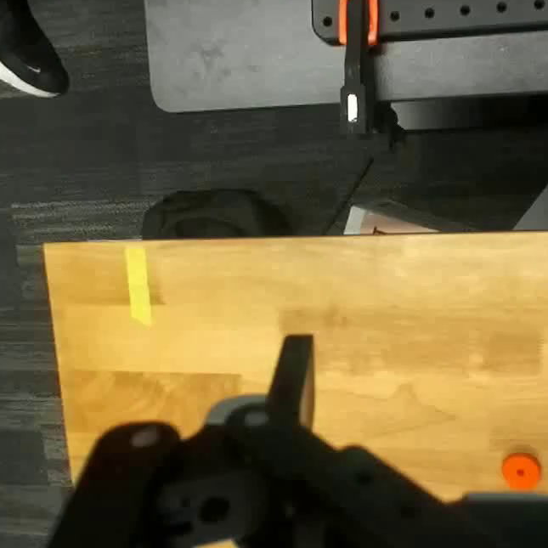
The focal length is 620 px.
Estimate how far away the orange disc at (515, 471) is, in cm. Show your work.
Real size: about 4.0 cm
Opposite edges: (500, 471), (542, 471)
Apparent size = 542 - 500 = 42 px
Distance from the camera = focal length * real size / apparent size = 620 * 4.0 / 42 = 59.0 cm
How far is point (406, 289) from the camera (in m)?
0.63
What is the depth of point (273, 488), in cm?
10.2
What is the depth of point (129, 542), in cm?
8.5
